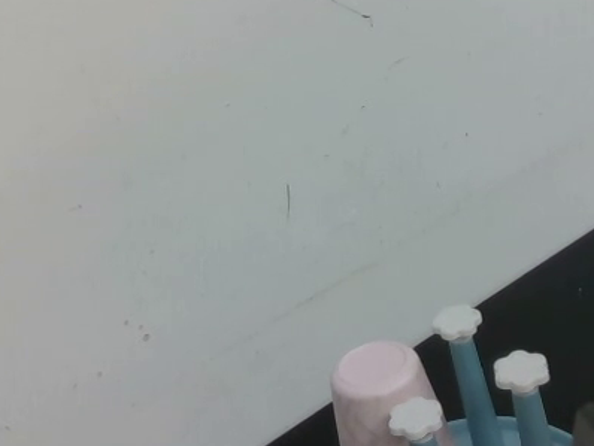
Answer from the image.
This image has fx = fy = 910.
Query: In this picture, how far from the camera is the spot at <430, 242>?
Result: 0.794 m.
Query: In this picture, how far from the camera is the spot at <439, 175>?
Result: 0.778 m.
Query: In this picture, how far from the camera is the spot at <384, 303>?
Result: 0.784 m.
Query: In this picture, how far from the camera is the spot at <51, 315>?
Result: 0.622 m.
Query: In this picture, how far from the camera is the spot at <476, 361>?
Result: 0.617 m.
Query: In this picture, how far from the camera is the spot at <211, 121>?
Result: 0.648 m.
